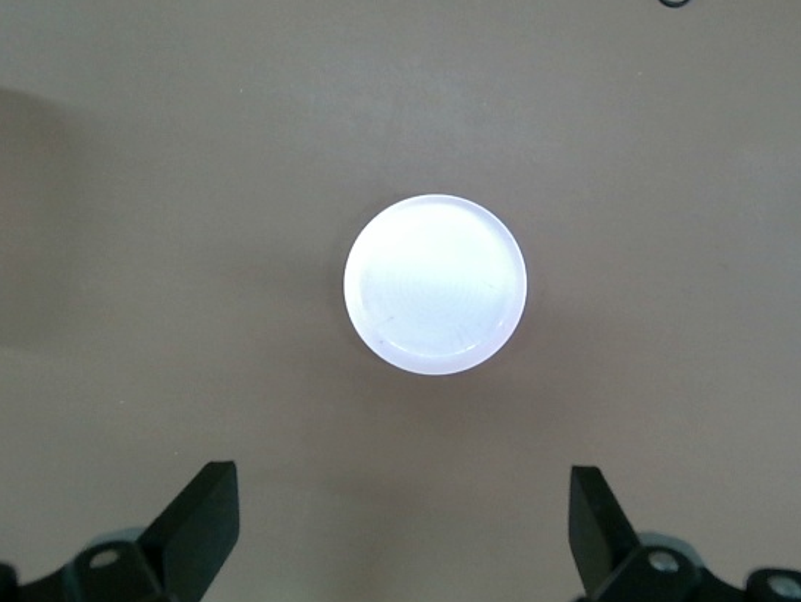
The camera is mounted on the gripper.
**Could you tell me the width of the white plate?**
around 7.3 inches

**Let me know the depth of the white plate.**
around 23.2 inches

